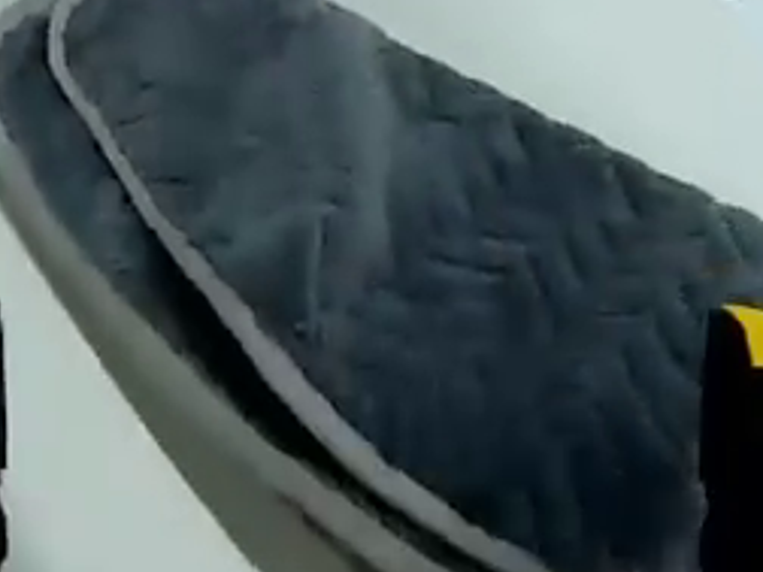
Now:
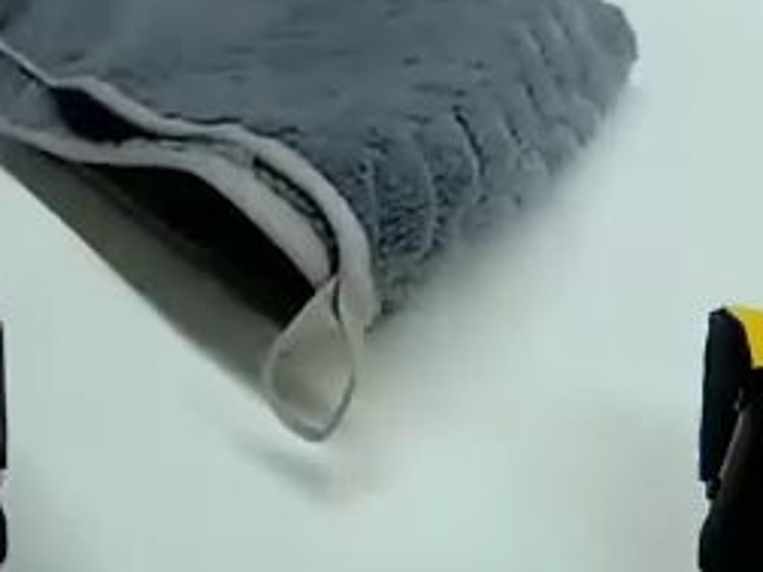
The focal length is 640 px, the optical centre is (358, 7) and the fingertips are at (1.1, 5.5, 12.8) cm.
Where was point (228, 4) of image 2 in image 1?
[406, 131]
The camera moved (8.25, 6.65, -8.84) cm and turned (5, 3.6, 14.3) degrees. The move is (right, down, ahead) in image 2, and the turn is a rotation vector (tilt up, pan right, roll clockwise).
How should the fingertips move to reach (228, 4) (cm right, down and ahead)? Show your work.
Match in image 1: (406, 131)
Lens distortion: small
Without the rotation = (406, 131) rotated by (-5, -3.6, -14.3) degrees = (403, 178)
Shift in x = 403 − 228 = 175 px
Pixels from centre = 403 − 358 = 45 px
Depth = (focal length × move right − pixels from centre × move ahead) ÷ shift = (640 × 8.25 − 45 × (-8.84)) ÷ 175 = (5280 − (-397.8)) ÷ 175 = 5677.8 ÷ 175 = 32.4 cm
Right of the camera = (x − centre x) × depth ÷ focal length = (228 − 358) × 32.4 ÷ 640 = -6.6 cm
Down from the camera = (y − centre y) × depth ÷ focal length = (4 − 7) × 32.4 ÷ 640 = -0.2 cm
From the fingertips = (right, down, depth) − fingertips = (-6.6, -0.2, 32.4) − (1.1, 5.5, 12.8) = (-7.7, -5.7, 19.6) cm
If I closed now, would that point be between the fingertips? no
